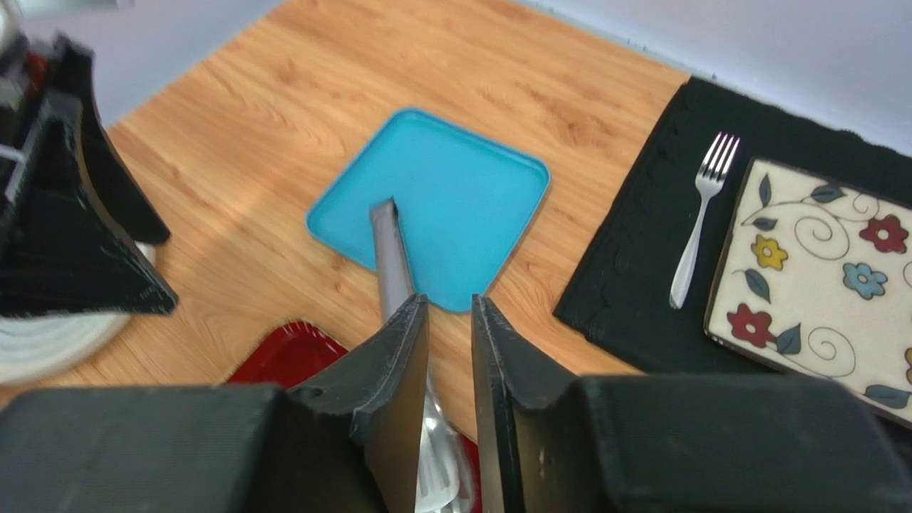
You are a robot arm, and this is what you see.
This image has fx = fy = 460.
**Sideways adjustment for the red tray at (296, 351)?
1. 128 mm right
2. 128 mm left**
2. 128 mm left

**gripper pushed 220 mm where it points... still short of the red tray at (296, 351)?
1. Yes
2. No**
2. No

